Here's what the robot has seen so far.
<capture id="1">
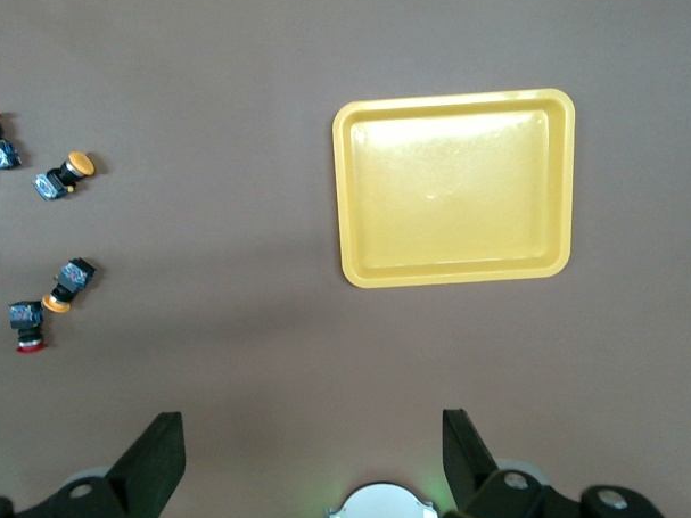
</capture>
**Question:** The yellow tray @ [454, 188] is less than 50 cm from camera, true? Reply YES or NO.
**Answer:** NO

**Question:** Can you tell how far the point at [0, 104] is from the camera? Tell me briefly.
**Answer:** Its depth is about 62.7 cm.

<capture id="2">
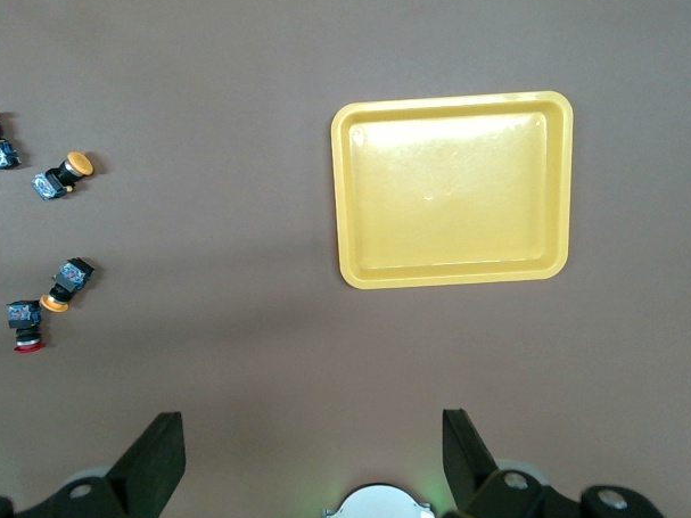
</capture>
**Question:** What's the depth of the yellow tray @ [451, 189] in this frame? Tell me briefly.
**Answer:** Its depth is about 64.9 cm.

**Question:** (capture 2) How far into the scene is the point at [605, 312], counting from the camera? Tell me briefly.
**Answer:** 68.2 cm from the camera.

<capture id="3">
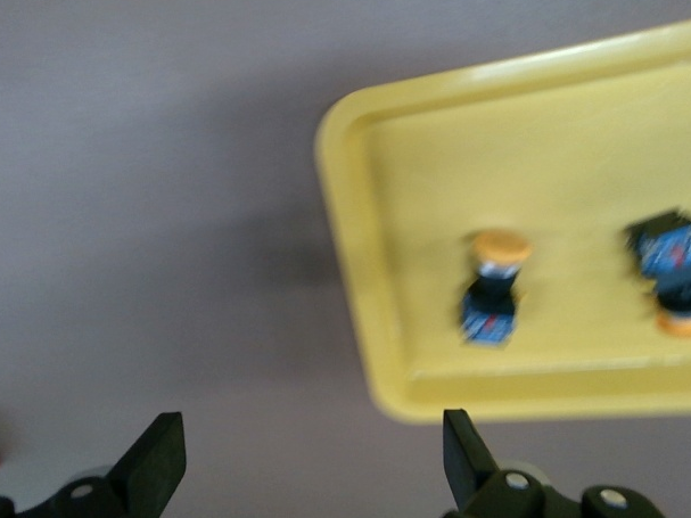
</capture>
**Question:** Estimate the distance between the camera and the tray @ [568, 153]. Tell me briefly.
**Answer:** The tray @ [568, 153] sits about 28.3 cm away.

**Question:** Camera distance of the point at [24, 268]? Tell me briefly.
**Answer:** The point at [24, 268] sits about 39.3 cm away.

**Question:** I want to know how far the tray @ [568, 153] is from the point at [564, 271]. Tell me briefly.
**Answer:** About 8.7 cm.

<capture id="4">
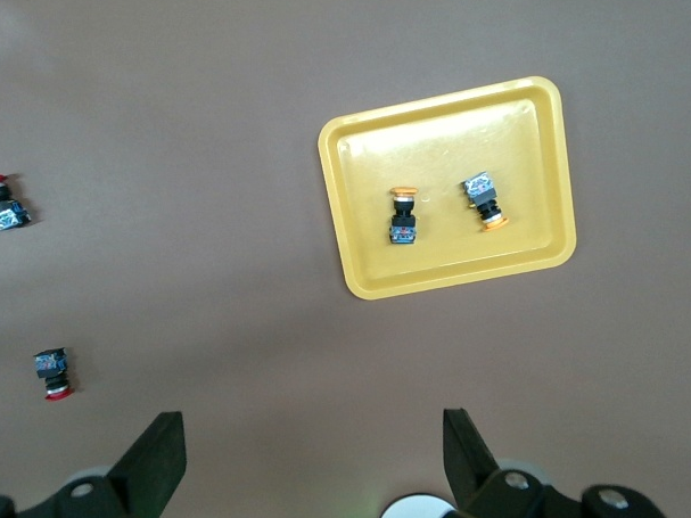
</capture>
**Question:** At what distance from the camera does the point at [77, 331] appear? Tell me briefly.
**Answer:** About 70.6 cm from the camera.

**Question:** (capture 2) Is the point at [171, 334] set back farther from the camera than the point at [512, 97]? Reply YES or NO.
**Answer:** YES

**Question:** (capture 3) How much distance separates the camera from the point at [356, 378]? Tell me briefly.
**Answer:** Roughly 39.1 cm.

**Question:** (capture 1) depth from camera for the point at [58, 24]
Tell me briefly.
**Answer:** Depth: 60.5 cm.

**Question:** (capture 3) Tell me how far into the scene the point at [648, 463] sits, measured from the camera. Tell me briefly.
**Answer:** Close to 38.3 cm.

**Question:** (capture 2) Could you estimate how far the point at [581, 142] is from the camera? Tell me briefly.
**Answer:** Roughly 63.1 cm from the viewpoint.

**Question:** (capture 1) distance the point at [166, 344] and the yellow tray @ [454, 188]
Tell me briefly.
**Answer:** My estimate is 51.0 cm.

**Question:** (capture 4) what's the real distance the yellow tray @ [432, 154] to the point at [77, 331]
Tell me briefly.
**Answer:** approx 62.4 cm

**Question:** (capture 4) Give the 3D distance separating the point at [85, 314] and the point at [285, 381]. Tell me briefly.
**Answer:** 33.8 cm or so.

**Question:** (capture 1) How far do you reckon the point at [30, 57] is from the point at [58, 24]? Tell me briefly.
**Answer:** That's roughly 6.3 cm.

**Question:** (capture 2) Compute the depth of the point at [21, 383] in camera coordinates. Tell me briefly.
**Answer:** Maybe 71.7 cm.

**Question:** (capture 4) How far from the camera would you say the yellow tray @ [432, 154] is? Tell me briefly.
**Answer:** About 63.4 cm.

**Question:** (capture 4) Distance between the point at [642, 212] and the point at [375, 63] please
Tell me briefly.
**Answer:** Estimated: 44.0 cm.

